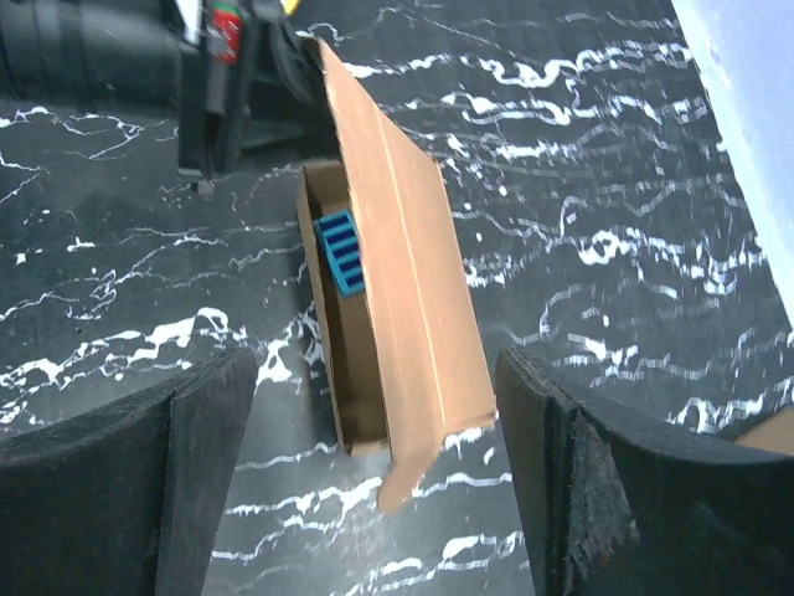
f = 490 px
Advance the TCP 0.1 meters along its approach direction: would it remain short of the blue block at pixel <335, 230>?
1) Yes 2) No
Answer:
1
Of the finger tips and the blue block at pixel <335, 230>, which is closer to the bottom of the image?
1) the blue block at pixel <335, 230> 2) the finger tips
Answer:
2
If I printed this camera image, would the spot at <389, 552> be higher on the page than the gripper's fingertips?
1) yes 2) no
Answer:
2
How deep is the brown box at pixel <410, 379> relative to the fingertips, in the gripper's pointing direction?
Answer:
0.022 meters.
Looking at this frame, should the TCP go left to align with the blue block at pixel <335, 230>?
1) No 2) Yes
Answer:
2
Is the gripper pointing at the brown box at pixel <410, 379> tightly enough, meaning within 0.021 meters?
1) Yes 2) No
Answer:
2
